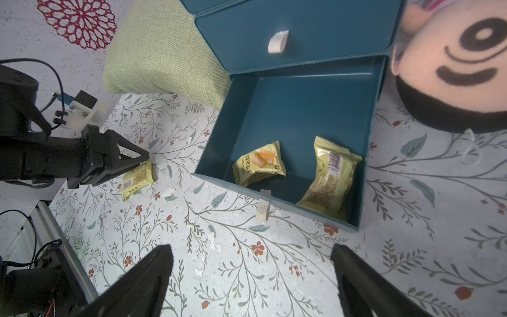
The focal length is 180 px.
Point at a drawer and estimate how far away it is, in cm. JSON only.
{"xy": [335, 30], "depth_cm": 15.9}
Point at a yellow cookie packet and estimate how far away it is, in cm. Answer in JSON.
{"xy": [261, 164], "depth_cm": 23.0}
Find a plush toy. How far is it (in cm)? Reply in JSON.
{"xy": [449, 70], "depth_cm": 13.9}
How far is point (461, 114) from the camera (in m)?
0.148
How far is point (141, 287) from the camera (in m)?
0.073
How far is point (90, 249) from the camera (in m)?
0.347
